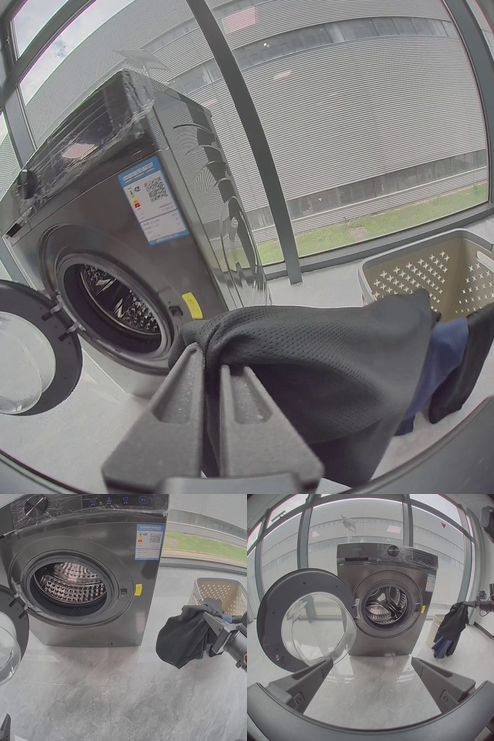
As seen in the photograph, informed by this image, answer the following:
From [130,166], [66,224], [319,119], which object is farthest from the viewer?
[319,119]

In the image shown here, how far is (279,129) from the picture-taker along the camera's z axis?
0.883 m

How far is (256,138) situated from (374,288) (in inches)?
26.43

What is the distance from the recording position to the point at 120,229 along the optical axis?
271mm

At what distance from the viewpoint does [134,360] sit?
1.577 feet

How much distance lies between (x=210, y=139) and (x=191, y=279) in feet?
1.154

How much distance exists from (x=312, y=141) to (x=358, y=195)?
37.1 centimetres

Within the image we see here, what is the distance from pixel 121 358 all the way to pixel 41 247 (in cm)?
39.2

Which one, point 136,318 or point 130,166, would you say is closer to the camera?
point 130,166

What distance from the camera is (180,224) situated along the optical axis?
257 millimetres

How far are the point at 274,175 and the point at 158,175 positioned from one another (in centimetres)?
67.6

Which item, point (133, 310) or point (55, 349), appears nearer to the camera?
point (55, 349)

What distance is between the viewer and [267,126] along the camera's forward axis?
877 millimetres

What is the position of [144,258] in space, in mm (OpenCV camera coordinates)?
(-157, 19, 290)

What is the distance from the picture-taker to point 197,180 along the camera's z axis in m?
0.311

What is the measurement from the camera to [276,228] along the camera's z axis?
3.103 feet

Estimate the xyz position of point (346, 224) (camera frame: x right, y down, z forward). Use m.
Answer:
(0.546, -0.116, 1.081)

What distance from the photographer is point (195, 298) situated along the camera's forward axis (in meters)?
0.316

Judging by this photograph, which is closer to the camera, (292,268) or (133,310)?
(133,310)

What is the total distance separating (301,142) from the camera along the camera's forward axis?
90.6cm

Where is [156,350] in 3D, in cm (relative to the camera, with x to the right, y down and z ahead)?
(-20.8, 25.2, 42.9)

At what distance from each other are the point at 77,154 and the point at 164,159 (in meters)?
0.139

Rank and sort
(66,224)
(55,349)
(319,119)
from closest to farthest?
(66,224), (55,349), (319,119)
